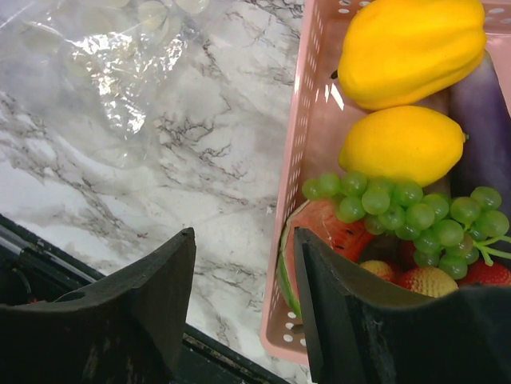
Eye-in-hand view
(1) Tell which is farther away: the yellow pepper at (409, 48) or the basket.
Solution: the basket
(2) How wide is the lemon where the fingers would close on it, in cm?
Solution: around 5.5 cm
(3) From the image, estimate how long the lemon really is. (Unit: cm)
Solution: around 8.1 cm
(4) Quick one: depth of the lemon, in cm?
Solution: around 22.2 cm
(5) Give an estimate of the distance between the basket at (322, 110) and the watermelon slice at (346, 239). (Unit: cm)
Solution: around 12.2 cm
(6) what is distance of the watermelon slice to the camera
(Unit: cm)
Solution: around 24.3 cm
